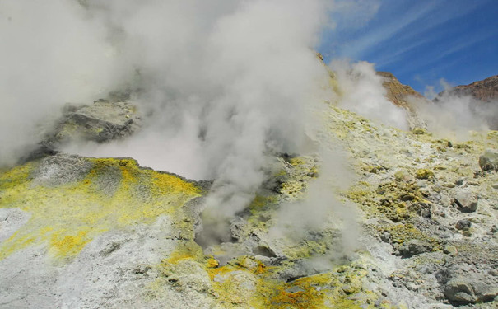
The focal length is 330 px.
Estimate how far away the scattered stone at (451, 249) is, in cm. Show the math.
Edge pixels: (443, 248), (457, 253)
Physical span ≈ 38.0 cm
Span in pixels = √((457 − 443)² + (253 − 248)²) = 15 px
Distance = focal length × physical span / span in pixels = 330 × 38.0 / 15 = 836.0 cm
